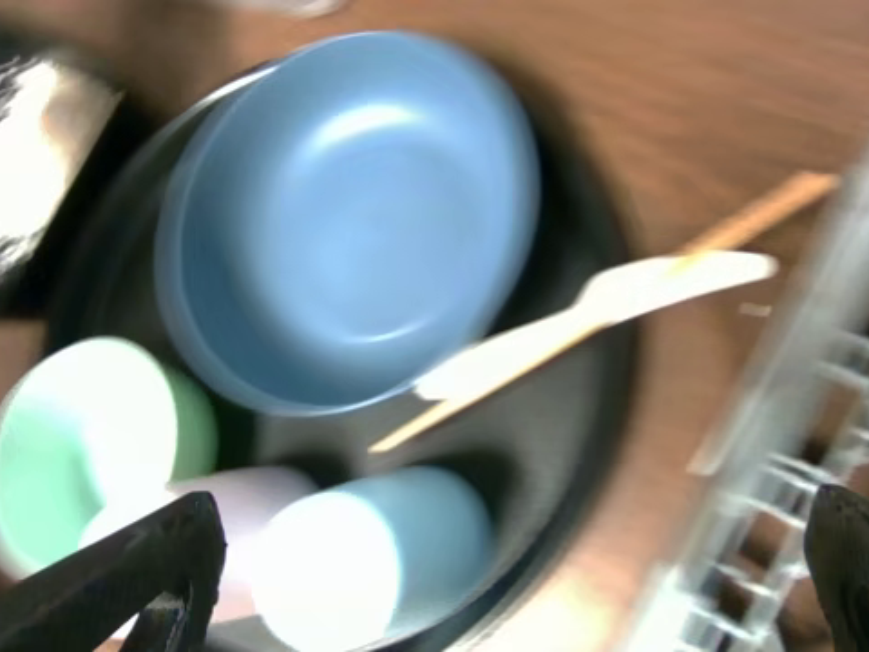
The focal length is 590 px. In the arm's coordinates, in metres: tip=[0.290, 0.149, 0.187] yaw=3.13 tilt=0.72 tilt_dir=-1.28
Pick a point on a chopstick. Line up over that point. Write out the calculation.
Chopstick: at (808, 187)
Going straight down, the gripper lands at: (612, 499)
Gap right in the picture ~ 0.100 m
Gap up in the picture ~ 0.147 m
Picture right, in the arm's axes = (cos(yaw), sin(yaw)) = (cos(3.13), sin(3.13)) = (-1.000, 0.012)
Picture up, in the arm's axes = (-sin(yaw), cos(yaw)) = (-0.012, -1.000)
Move = gap right * picture right + gap up * picture up = 0.100 * (-1.000, 0.012) + 0.147 * (-0.012, -1.000) = (-0.102, -0.146) m
Target = tip + move = (0.290, 0.149) + (-0.102, -0.146) = (0.188, 0.003) m
Length of the move = sqrt((-0.102)**2 + (-0.146)**2) = 0.178 m
Lined up to begin with (within 0.02 m)? 0.178 >= 0.02, so no
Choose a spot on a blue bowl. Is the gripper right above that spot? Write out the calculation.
Blue bowl: at (350, 220)
Going straight down, the gripper lands at: (612, 499)
Gap right in the picture ~ -0.144 m
Gap up in the picture ~ 0.152 m
Picture right, in the arm's axes = (cos(yaw), sin(yaw)) = (cos(3.13), sin(3.13)) = (-1.000, 0.012)
Picture up, in the arm's axes = (-sin(yaw), cos(yaw)) = (-0.012, -1.000)
Move = gap right * picture right + gap up * picture up = -0.144 * (-1.000, 0.012) + 0.152 * (-0.012, -1.000) = (0.142, -0.154) m
Target = tip + move = (0.290, 0.149) + (0.142, -0.154) = (0.432, -0.005) m
Length of the move = sqrt(0.142**2 + (-0.154)**2) = 0.209 m
Lined up (within 0.02 m)? 0.209 >= 0.02, so no
